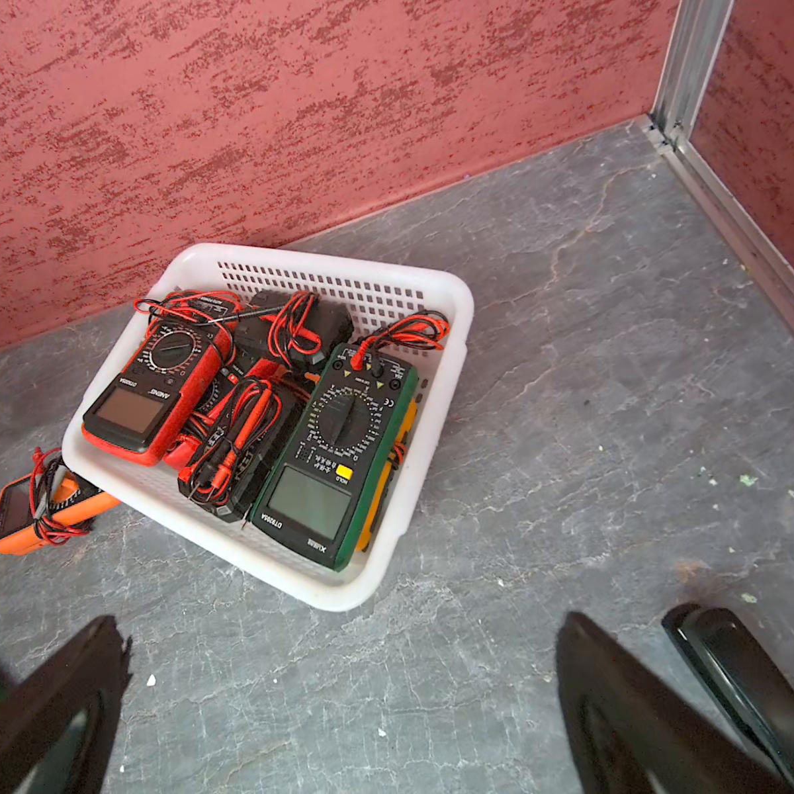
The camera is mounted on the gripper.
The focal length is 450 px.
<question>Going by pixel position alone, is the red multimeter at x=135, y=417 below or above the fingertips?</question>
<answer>The red multimeter at x=135, y=417 appears above the fingertips in the shot.</answer>
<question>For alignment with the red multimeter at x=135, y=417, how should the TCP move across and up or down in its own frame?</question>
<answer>It's 185 mm left and 118 mm down.</answer>
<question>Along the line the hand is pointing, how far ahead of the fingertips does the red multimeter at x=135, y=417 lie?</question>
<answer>Estimated 294 mm.</answer>
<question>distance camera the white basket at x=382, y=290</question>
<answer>413 mm from the camera.</answer>
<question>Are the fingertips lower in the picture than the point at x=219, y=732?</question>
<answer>No.</answer>
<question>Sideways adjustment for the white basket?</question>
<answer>Roughly 43 mm right for the white basket.</answer>
